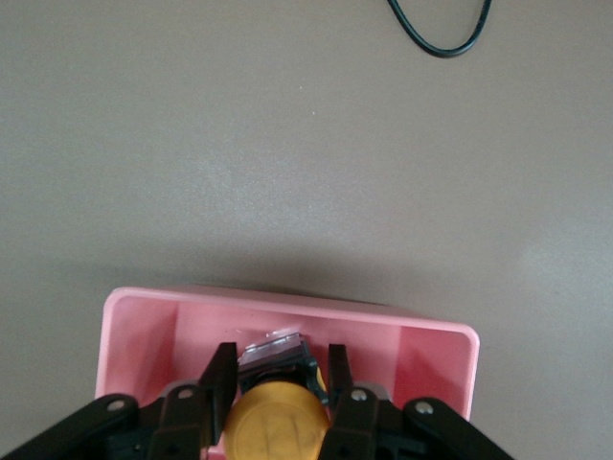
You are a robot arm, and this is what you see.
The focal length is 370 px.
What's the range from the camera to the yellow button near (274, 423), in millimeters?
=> around 130 millimeters
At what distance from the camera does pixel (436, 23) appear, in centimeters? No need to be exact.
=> around 22 centimeters
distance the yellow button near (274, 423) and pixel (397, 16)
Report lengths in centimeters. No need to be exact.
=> around 22 centimeters
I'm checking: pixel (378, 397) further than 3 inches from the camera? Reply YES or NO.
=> YES
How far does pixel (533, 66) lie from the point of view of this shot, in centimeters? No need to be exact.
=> around 22 centimeters
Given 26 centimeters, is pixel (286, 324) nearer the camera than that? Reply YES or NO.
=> YES
